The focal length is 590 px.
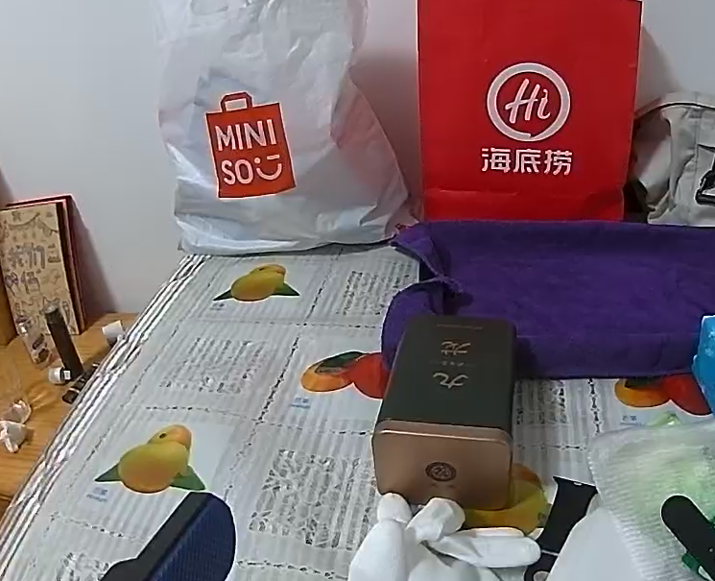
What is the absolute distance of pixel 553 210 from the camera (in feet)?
2.021

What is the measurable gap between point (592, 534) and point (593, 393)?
0.170 meters

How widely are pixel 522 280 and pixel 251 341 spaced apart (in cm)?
26.1

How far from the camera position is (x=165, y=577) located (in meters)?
0.084

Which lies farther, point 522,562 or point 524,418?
point 524,418

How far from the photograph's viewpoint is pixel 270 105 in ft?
1.734

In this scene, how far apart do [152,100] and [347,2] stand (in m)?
0.364

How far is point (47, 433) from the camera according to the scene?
2.242 feet

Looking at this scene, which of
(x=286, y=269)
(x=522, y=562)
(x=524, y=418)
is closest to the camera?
(x=522, y=562)

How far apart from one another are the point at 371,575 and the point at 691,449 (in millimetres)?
188

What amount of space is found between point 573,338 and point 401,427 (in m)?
0.170

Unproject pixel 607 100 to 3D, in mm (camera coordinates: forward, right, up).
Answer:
(543, 248, 200)

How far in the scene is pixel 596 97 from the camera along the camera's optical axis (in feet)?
1.786

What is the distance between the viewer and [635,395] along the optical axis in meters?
0.405

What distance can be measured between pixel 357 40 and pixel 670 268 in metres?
0.391

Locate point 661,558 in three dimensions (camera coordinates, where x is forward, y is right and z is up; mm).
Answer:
(252, 152, -139)

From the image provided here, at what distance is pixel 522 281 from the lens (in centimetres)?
55.1

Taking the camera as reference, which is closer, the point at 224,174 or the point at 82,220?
the point at 224,174

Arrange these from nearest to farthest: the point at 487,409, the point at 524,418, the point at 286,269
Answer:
the point at 487,409
the point at 524,418
the point at 286,269

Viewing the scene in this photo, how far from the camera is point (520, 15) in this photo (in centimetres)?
52.2

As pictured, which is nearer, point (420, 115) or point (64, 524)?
point (64, 524)

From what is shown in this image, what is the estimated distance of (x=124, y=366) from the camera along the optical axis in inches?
19.60

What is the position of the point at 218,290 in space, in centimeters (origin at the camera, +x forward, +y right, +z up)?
(59.3, -14.3, 0.1)
